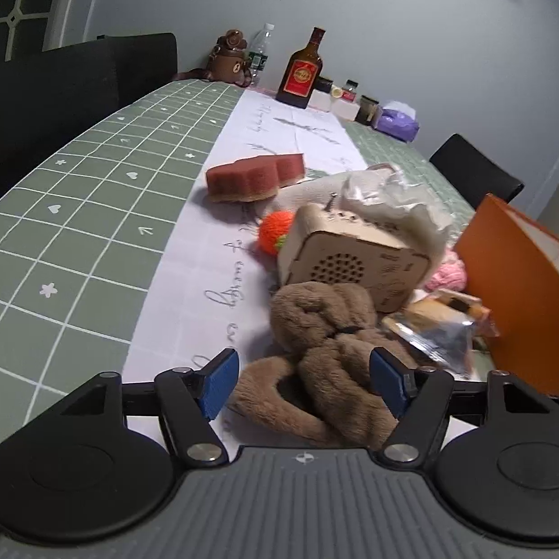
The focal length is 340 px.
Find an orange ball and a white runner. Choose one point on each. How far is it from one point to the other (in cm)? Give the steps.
Orange ball: at (276, 233), depth ≈ 28.8 cm
White runner: at (195, 299), depth ≈ 24.0 cm
Gap in the image plane ≈ 7.8 cm
Depth gap = 28.8 − 24.0 = 4.8 cm
Straight-line distance = √(gap in the image plane² + depth gap²) = √(7.8² + 4.8²) = 9.2 cm
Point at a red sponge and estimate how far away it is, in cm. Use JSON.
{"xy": [255, 177], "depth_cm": 31.5}
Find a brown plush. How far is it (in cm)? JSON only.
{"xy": [334, 357], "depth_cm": 18.2}
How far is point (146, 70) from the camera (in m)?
0.594
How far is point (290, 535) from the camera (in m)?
0.040
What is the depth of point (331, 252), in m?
0.244
